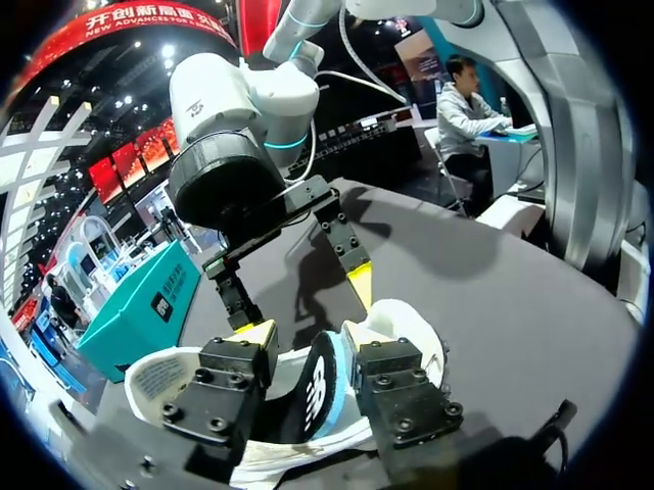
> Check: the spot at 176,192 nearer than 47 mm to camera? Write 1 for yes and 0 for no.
0
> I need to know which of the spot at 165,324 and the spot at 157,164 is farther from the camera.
The spot at 157,164.
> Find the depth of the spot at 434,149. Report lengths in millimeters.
1335 mm.
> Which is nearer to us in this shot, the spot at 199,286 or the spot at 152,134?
The spot at 199,286.
